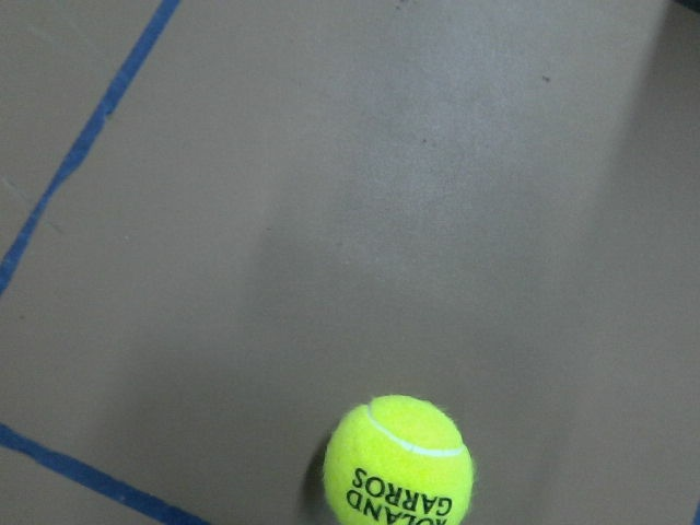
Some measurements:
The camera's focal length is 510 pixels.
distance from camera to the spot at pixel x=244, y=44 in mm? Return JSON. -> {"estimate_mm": 305}
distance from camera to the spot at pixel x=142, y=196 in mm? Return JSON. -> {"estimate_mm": 288}
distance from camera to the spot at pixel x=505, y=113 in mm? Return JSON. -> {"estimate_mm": 307}
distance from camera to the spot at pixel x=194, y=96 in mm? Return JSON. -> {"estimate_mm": 298}
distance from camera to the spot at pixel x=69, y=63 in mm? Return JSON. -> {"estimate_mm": 297}
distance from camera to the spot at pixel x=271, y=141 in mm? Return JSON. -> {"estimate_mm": 297}
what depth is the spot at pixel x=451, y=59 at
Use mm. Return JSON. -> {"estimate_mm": 310}
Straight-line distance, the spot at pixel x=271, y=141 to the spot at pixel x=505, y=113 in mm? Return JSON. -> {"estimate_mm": 142}
